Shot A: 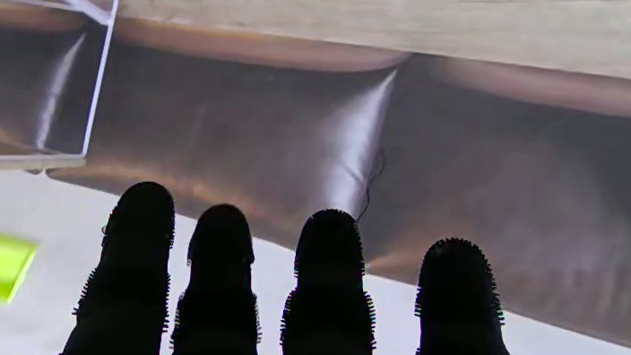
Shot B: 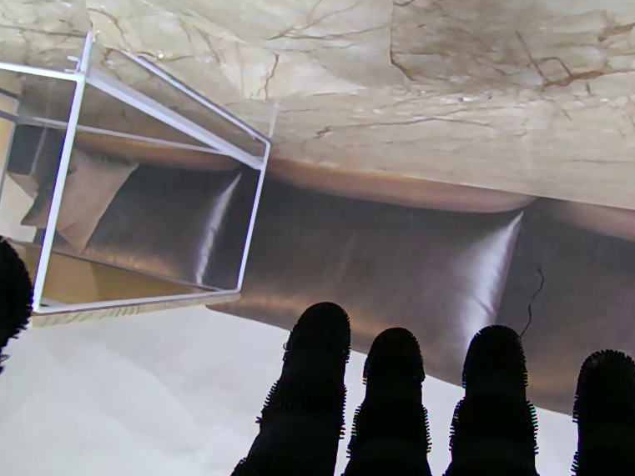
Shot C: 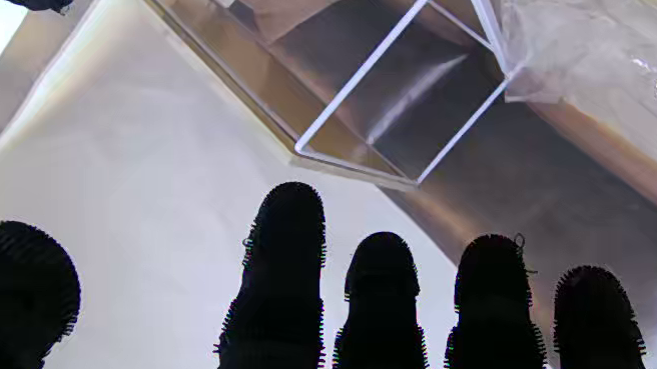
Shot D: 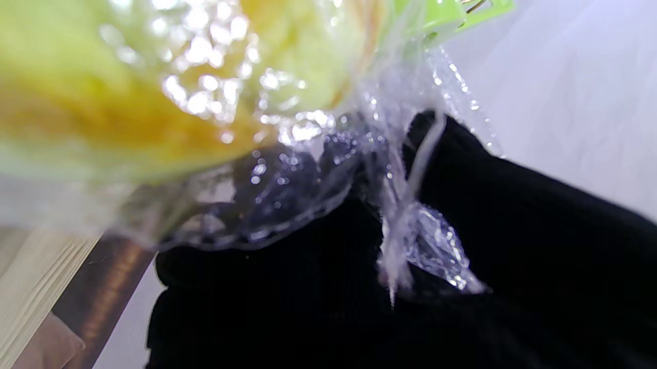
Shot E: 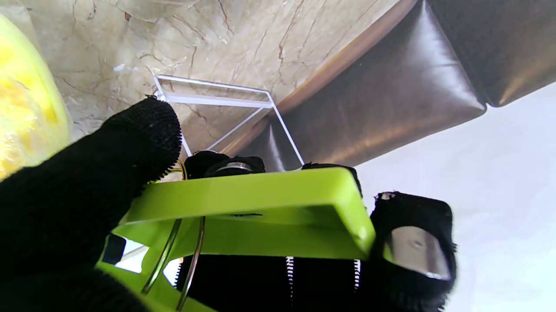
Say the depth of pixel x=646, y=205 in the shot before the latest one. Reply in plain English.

Maybe 0.507 metres.

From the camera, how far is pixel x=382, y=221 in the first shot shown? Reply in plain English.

Somewhere near 0.488 metres.

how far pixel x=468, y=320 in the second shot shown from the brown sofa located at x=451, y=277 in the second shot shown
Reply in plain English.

roughly 0.052 metres

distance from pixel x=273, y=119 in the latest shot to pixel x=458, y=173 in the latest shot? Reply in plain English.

Straight line: 0.405 metres.

